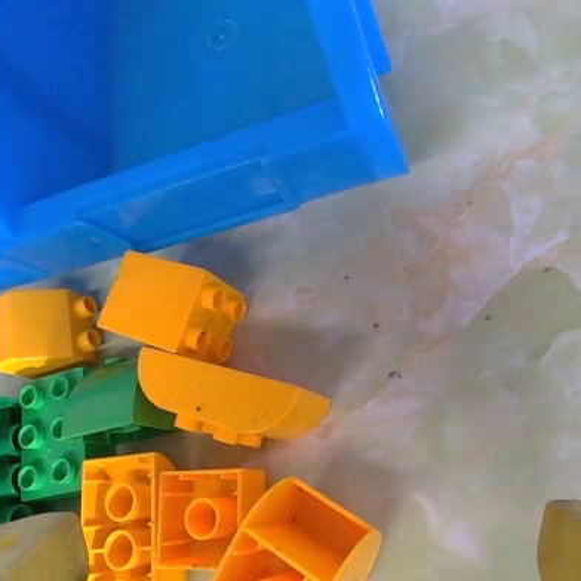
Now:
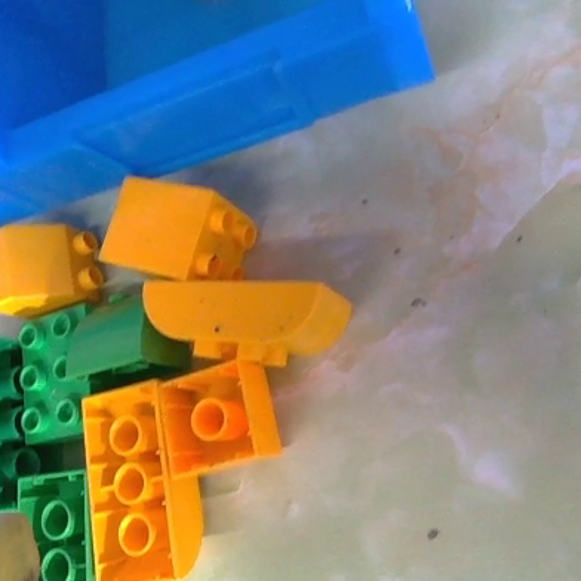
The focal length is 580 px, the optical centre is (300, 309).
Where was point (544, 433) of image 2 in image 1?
[510, 504]
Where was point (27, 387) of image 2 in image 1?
[25, 445]
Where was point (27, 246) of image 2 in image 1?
[30, 310]
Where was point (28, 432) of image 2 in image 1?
[24, 489]
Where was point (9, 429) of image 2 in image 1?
[6, 485]
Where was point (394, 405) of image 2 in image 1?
[371, 472]
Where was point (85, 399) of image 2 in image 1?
[84, 461]
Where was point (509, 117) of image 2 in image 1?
[479, 204]
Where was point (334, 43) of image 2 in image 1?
[315, 144]
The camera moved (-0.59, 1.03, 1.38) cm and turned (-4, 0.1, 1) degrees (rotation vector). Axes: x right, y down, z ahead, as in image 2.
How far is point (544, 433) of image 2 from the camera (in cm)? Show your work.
In image 1: (510, 504)
Lens distortion: small
Without the rotation = (510, 504) rotated by (4, -0.1, -1) degrees = (508, 456)
Disparity in x = 508 - 544 = -36 px
Pixels from centre = 508 - 300 = 208 px
Depth = (focal length · move right - pixels from centre · move ahead) / disparity = (580 · (-0.59) - 208 · 1.38) / (-36) = (-342.2 - 287.04) / (-36) = -629.24 / (-36) = 17.5 cm
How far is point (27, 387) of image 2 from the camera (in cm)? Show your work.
In image 1: (25, 445)
Lens distortion: small
Without the rotation = (25, 445) rotated by (4, -0.1, -1) degrees = (30, 408)
Disparity in y = 408 - 387 = 21 px
Pixels from centre = 408 - 309 = 99 px
Depth = (focal length · move down - pixels from centre · move ahead) / disparity = (580 · 1.03 - 99 · 1.38) / 21 = (597.4 - 136.62) / 21 = 460.78 / 21 = 21.9 cm
